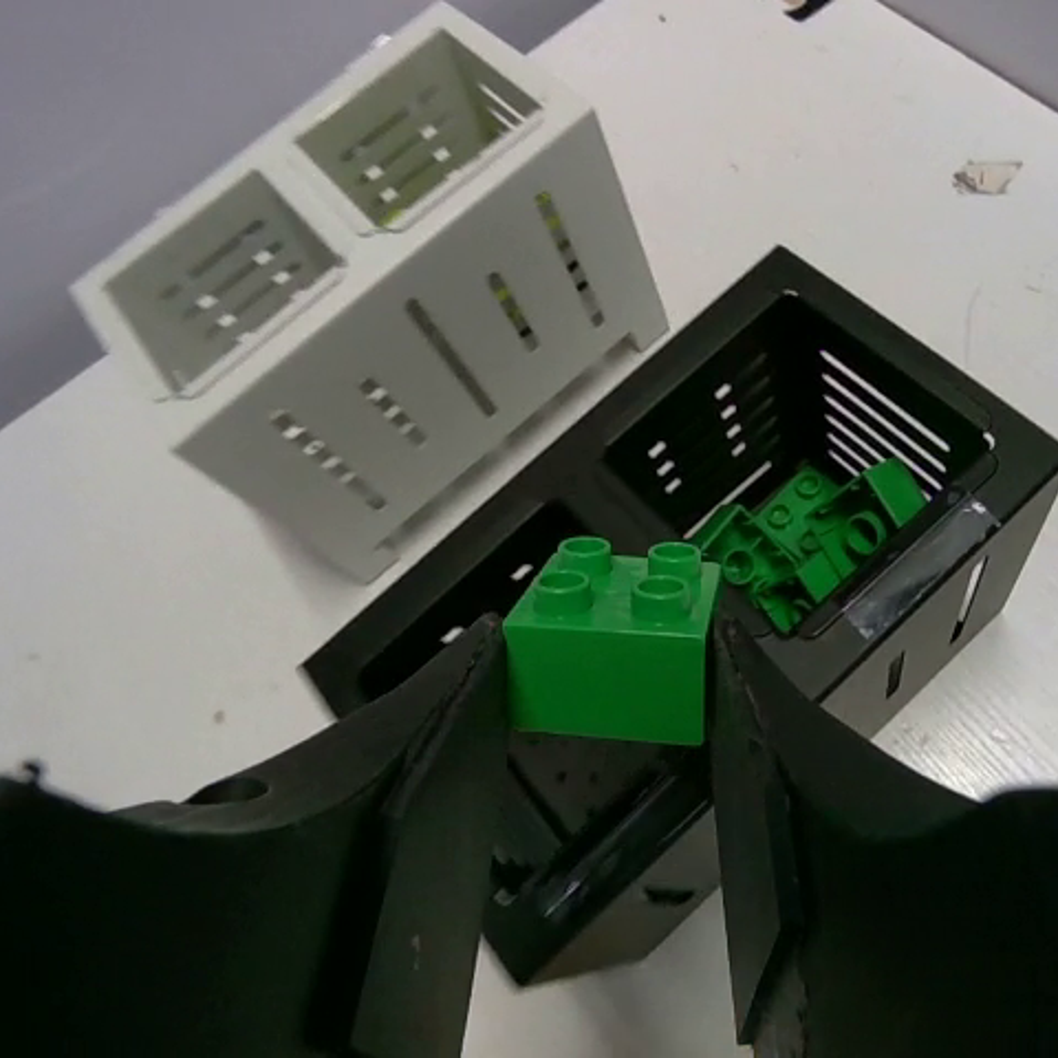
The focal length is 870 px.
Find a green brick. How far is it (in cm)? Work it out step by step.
Pixel: (607, 633)
Edges: (505, 628), (707, 646)
Apparent size = sqrt((707 - 505)^2 + (646 - 628)^2) = 203 px
Real size: about 3.0 cm
Distance = focal length * real size / apparent size = 870 * 3.0 / 203 = 12.9 cm
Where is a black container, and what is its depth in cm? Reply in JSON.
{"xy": [787, 375], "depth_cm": 28.4}
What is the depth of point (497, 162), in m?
0.301
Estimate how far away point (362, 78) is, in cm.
33.9
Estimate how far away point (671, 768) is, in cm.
20.7
